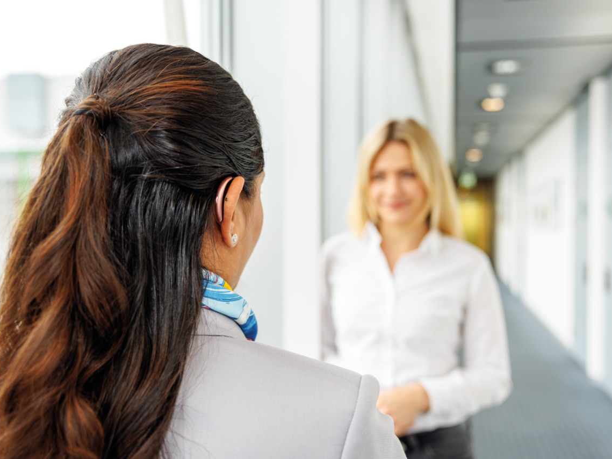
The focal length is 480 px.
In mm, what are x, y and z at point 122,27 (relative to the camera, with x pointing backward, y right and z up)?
(-796, -299, 330)

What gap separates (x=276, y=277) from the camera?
1.26m

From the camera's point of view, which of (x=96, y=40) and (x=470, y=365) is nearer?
(x=96, y=40)

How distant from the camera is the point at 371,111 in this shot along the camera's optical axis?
246cm

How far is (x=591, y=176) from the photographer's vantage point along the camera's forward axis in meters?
4.22

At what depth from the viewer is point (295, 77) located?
130 cm

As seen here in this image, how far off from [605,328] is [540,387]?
71 centimetres

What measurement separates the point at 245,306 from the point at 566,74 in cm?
451

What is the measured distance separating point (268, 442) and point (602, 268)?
4310 mm

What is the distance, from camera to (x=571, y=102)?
508 centimetres

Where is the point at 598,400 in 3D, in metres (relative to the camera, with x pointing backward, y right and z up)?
(-3.68, 2.26, -1.32)

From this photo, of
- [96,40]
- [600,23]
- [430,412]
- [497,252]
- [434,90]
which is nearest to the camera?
[96,40]

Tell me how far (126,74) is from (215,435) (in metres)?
0.36

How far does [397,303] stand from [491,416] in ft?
8.63

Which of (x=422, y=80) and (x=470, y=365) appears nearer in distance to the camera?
(x=470, y=365)

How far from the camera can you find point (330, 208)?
2131 mm

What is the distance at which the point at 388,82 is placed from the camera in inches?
105

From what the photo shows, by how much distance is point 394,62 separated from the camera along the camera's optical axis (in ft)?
9.38

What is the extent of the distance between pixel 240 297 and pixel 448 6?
2869 mm

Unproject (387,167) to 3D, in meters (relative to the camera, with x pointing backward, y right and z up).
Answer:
(-1.41, 0.24, 0.18)

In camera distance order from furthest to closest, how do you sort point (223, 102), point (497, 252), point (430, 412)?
point (497, 252) → point (430, 412) → point (223, 102)

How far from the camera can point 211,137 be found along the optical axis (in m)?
0.50

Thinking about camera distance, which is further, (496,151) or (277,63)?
(496,151)
